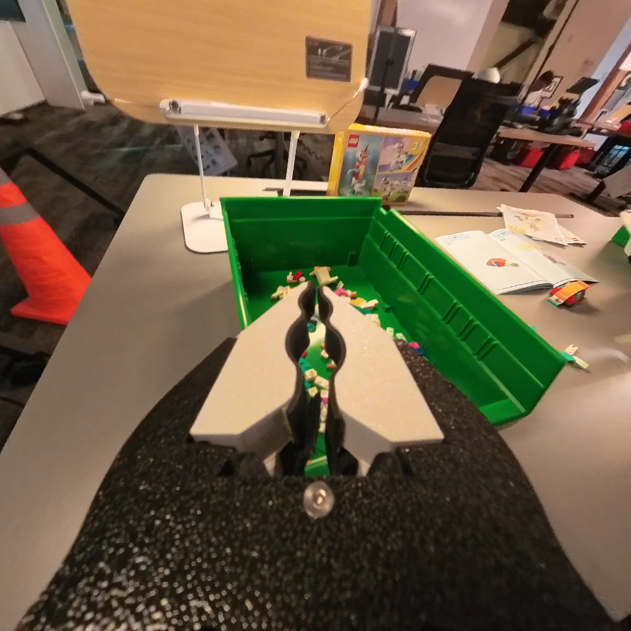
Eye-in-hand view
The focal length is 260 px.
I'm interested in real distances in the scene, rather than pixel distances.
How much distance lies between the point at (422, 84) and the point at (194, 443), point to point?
304.5 centimeters
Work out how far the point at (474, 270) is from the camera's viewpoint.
46.0 centimeters
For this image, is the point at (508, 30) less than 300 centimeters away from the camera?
no
